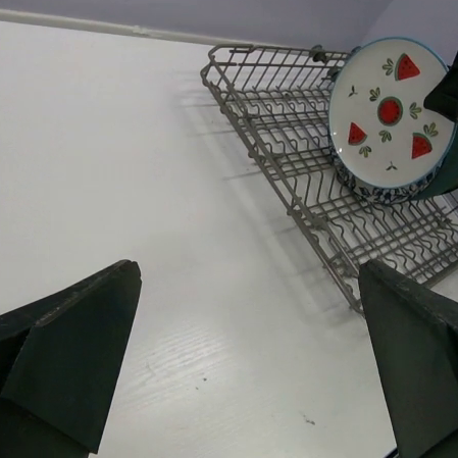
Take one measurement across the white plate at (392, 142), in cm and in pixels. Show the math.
Physical size ~ 23.1 cm
Opposite edges: (378, 40), (404, 200)
Size in pixels = sqrt((404 - 378)**2 + (200 - 40)**2) = 162 px
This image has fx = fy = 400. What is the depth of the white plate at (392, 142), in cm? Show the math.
Depth = focal length * physical size / size in pixels = 400 * 23.1 / 162 = 57.0 cm
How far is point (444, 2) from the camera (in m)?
0.815
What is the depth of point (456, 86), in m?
0.446
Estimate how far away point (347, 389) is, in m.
0.468
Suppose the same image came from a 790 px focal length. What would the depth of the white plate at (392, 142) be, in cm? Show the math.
Depth = focal length * physical size / size in pixels = 790 * 23.1 / 162 = 112.6 cm
